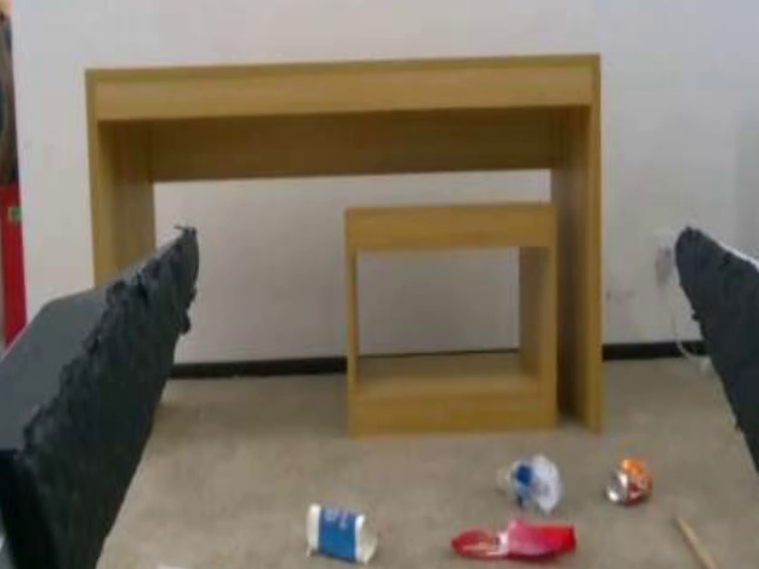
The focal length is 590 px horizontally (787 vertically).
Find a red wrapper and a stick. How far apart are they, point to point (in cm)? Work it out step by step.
Red wrapper: pixel (523, 539), depth ≈ 107.1 cm
Stick: pixel (701, 555), depth ≈ 104.4 cm
Difference in the image plane ≈ 31.4 cm
Depth difference = 107.1 - 104.4 = 2.7 cm
Straight-line distance = √(difference in the image plane² + depth difference²) = √(31.4² + 2.7²) = 31.5 cm
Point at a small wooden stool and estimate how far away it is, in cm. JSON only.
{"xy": [429, 391], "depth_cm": 166.1}
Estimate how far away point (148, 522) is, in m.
1.232
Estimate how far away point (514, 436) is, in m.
1.611
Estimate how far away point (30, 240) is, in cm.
214.3
